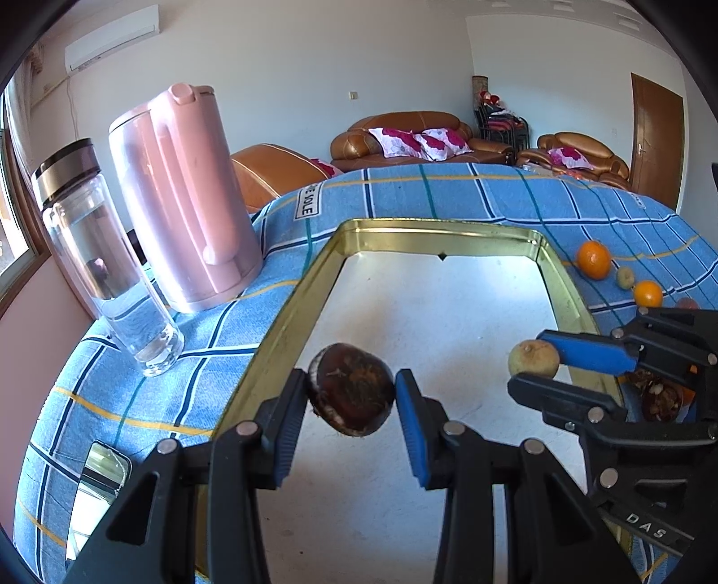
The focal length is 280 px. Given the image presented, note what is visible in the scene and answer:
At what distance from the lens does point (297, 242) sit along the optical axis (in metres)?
0.317

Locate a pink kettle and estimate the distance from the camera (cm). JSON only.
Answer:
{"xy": [184, 202], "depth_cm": 19.6}

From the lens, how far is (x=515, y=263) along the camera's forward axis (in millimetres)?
223

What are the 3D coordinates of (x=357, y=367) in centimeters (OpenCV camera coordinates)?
(0.3, 2.5, 11.4)

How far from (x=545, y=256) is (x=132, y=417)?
38.6cm

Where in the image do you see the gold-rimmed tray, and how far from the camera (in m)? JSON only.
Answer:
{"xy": [287, 314], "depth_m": 0.172}

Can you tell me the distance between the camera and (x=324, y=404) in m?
0.104

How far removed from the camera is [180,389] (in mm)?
183

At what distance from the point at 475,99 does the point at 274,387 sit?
470.2cm

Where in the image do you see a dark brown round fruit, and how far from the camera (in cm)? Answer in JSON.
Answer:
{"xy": [351, 388], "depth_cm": 10.7}

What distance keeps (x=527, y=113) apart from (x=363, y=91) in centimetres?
253.2

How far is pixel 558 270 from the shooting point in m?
0.169

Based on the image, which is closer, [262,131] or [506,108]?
[262,131]

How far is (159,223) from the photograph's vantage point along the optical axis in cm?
20.2

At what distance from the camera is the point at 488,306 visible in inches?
7.89

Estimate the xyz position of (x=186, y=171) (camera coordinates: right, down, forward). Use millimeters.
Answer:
(-116, -96, 151)

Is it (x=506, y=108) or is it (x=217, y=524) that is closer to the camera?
(x=217, y=524)

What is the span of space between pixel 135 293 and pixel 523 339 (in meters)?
0.308

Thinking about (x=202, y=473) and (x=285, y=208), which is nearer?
(x=202, y=473)

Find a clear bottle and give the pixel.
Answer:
(107,260)

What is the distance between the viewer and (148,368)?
202 millimetres

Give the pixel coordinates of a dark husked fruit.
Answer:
(657, 395)

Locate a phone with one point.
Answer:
(96, 489)
